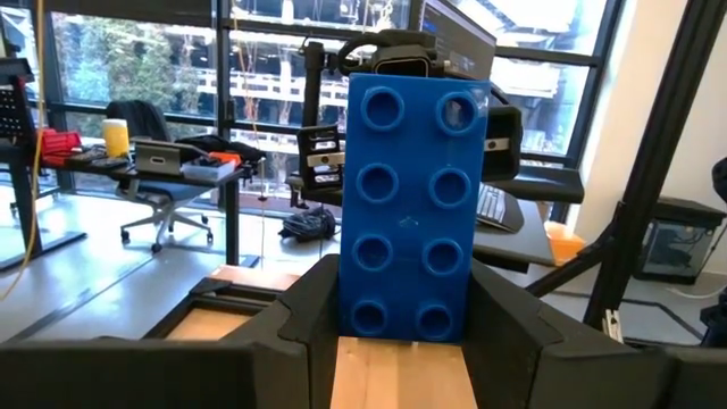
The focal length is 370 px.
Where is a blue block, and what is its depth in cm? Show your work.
Location: (411, 205)
Opposite edges: (398, 338), (420, 75)
Size in the image = √((420 - 398)² + (338 - 75)²) = 264 px
Real size ≈ 6.3 cm
Distance = focal length · real size / size in the image = 370 · 6.3 / 264 = 8.8 cm
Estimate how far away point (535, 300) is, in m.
0.074
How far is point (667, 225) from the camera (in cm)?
281.9
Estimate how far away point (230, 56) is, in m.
3.230
